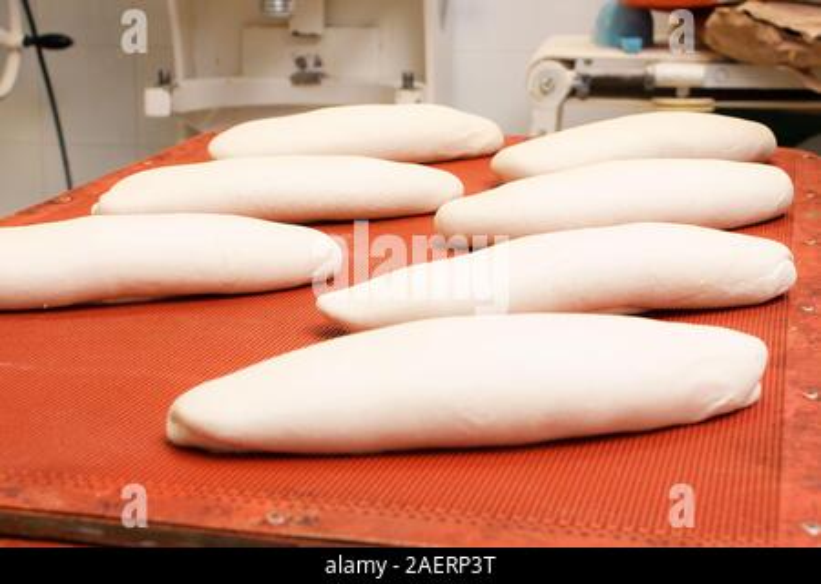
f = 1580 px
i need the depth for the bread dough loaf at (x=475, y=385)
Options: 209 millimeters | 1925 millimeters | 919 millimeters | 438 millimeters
919 millimeters
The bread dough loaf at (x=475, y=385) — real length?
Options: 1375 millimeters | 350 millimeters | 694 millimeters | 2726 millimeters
350 millimeters
